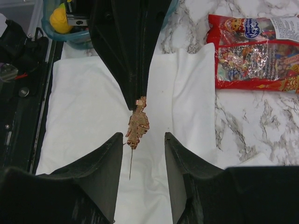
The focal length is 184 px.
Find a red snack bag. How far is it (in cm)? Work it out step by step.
Pixel: (254, 52)
Edge pixels: (252, 89), (254, 18)
Span in pixels = √((254 - 252)² + (89 - 18)²) = 71 px
Actual span ≈ 17.1 cm
Depth = focal length · actual span / span in pixels = 184 · 17.1 / 71 = 44.3 cm
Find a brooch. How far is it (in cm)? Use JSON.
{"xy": [137, 123], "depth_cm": 15.6}
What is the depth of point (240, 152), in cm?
39.6
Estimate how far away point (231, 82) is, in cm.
43.0
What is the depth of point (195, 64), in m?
0.460
